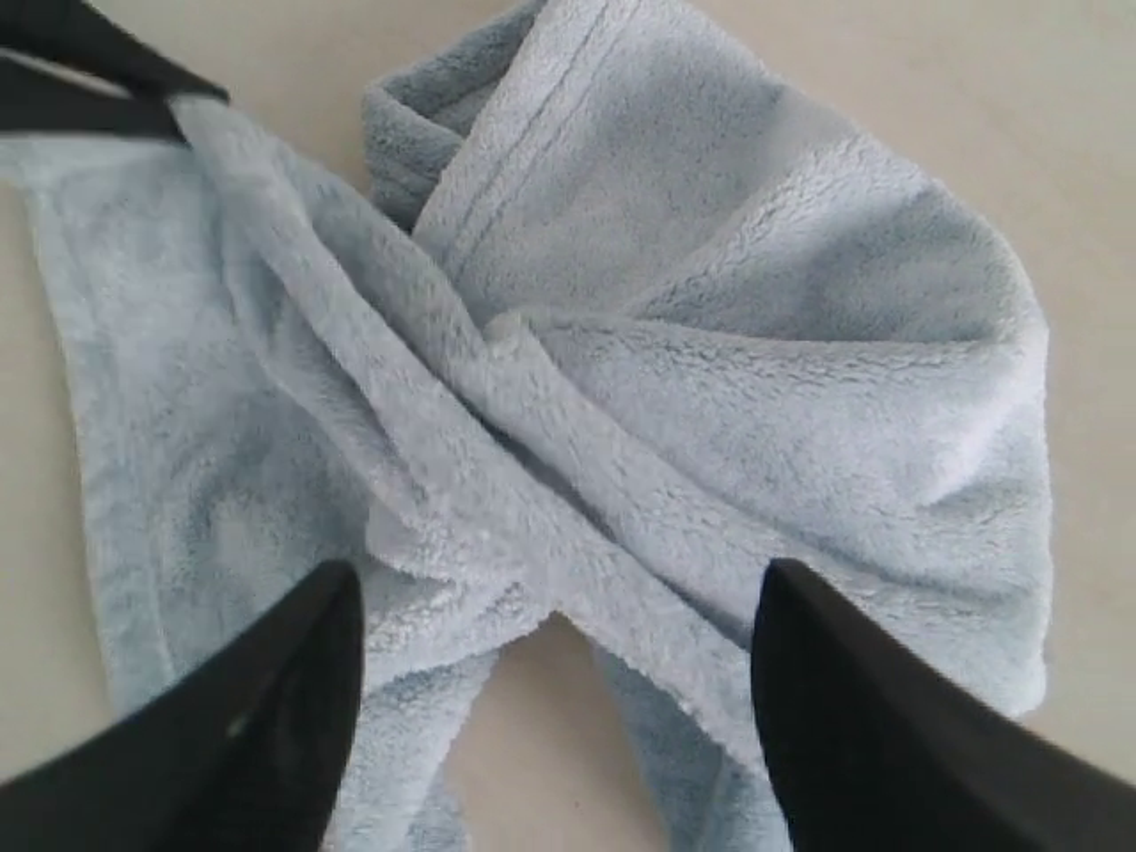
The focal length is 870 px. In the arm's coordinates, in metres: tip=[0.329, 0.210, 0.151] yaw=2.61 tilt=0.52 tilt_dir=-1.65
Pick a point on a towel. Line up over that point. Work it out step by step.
Towel: pixel (645, 336)
Going straight down, the gripper lands at: (633, 570)
Error right in the image ≈ 0.001 m
Error up in the image ≈ 0.052 m
Image right, in the arm's axes = (cos(yaw), sin(yaw)) = (cos(2.61), sin(2.61)) = (-0.862, 0.507)
Image up, in the arm's axes = (-sin(yaw), cos(yaw)) = (-0.507, -0.862)
Move = error right × image right + error up × image up = 0.001 × (-0.862, 0.507) + 0.052 × (-0.507, -0.862) = (-0.027, -0.044) m
New position = tip + move = (0.329, 0.210) + (-0.027, -0.044) = (0.302, 0.166) m
Distance to move = √((-0.027)² + (-0.044)²) = 0.052 m
Lined up before moving (within 0.02 m)? 0.052 ≥ 0.02, so no
